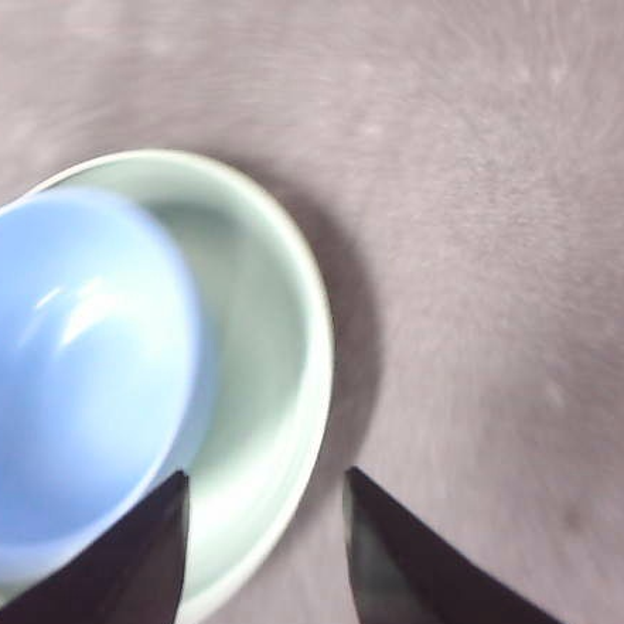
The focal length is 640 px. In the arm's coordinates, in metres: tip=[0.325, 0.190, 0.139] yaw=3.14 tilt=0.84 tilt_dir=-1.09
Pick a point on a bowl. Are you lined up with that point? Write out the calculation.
Bowl: at (38, 382)
Spot straight below the gripper: (415, 526)
Offset right in the image ≈ -0.154 m
Offset up in the image ≈ 0.062 m
Image right, in the arm's axes = (cos(yaw), sin(yaw)) = (cos(3.14), sin(3.14)) = (-1.000, 0.002)
Image up, in the arm's axes = (-sin(yaw), cos(yaw)) = (-0.002, -1.000)
Move = offset right × image right + offset up × image up = -0.154 × (-1.000, 0.002) + 0.062 × (-0.002, -1.000) = (0.154, -0.062) m
Goal = tip + move = (0.325, 0.190) + (0.154, -0.062) = (0.479, 0.128) m
Distance to move = √(0.154² + (-0.062)²) = 0.166 m
Lined up (within 0.02 m)? 0.166 ≥ 0.02, so no
